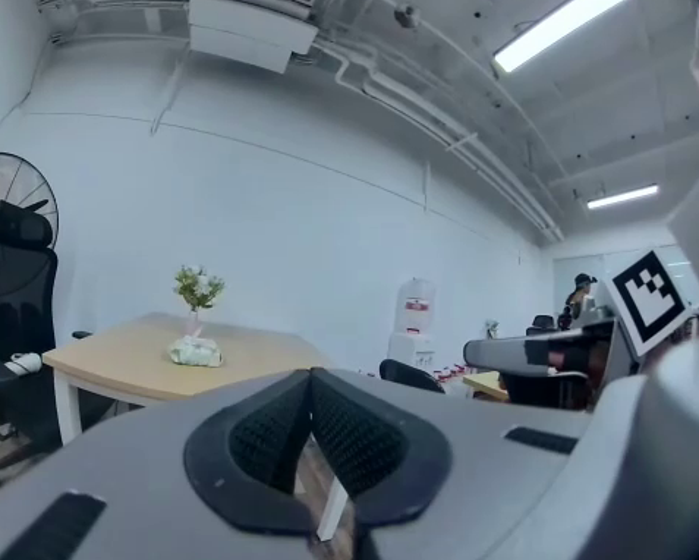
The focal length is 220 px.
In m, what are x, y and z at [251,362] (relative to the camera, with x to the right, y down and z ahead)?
(-0.361, 0.320, 0.756)

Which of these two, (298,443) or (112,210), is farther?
(112,210)

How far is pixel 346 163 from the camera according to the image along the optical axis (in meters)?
1.82

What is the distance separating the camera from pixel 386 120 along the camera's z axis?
83.15 inches

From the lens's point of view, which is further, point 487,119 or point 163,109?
point 487,119

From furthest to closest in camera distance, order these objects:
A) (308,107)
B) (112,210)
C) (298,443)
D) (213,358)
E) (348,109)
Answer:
(348,109) → (308,107) → (112,210) → (213,358) → (298,443)

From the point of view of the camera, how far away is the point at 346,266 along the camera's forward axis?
1775 millimetres

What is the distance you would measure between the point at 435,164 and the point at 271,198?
6.730 ft

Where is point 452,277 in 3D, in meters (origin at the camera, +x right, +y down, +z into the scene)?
(1.161, -0.016, 2.457)

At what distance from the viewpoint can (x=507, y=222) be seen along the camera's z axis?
132.52 inches

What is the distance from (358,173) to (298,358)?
1.63 metres

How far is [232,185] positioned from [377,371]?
1.90 meters

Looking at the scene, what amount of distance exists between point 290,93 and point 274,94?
0.536ft

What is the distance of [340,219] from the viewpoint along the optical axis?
176.1 cm

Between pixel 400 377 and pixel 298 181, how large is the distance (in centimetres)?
151.5

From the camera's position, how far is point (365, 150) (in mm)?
1935

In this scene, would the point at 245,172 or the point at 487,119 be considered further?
the point at 487,119

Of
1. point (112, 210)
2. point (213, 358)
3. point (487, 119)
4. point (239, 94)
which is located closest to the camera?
point (213, 358)

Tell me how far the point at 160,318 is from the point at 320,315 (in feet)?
3.54

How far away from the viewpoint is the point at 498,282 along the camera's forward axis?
120.86 inches

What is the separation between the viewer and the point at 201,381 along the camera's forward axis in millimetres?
490

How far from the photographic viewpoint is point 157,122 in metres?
1.03

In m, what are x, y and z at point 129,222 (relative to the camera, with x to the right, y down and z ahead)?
(-1.426, -0.370, 0.989)
